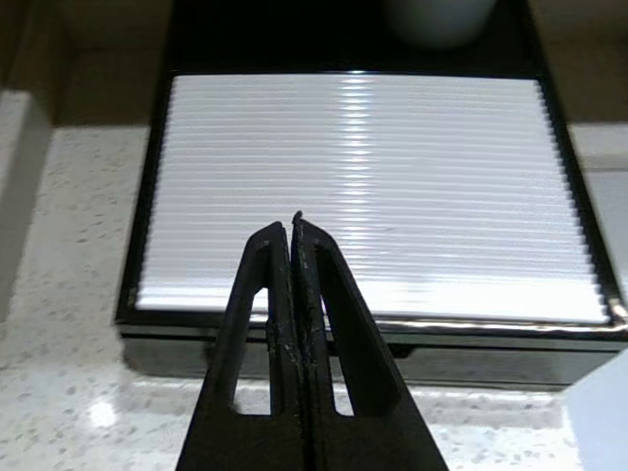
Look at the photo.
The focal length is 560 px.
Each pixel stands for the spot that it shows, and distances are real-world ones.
**Question:** How far is point (92, 350) located from point (166, 132)? No need to be exact.
**Answer:** Approx. 13 centimeters.

**Question:** Depth of point (586, 357) from the viewer? No need to be exact.
**Answer:** Approx. 26 centimeters.

**Question:** what depth is point (412, 196) at
No need to be exact.
**Answer:** Approx. 28 centimeters.

**Question:** Find the distance between point (166, 132) and the camera. No need to be exact.
**Answer:** Approx. 30 centimeters.

**Question:** Range to point (84, 341)? No need to be exact.
**Answer:** Approx. 29 centimeters.

**Question:** Point (542, 420) — depth? No need to be exact.
**Answer:** Approx. 29 centimeters.

**Question:** camera to point (478, 117) distance pls
No need to be exact.
**Answer:** Approx. 32 centimeters.

